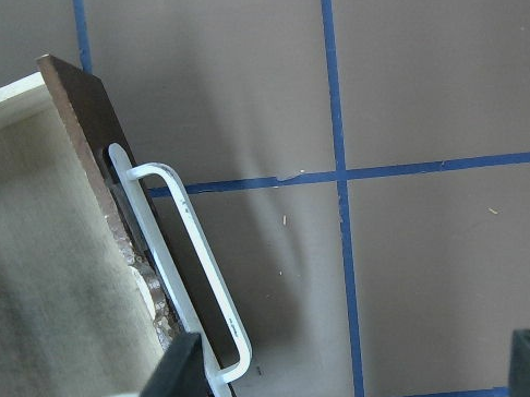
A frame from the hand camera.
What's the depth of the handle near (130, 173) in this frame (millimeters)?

About 347 millimeters

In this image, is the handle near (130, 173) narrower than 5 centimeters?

Yes

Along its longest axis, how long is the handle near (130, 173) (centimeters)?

About 16.2 centimeters

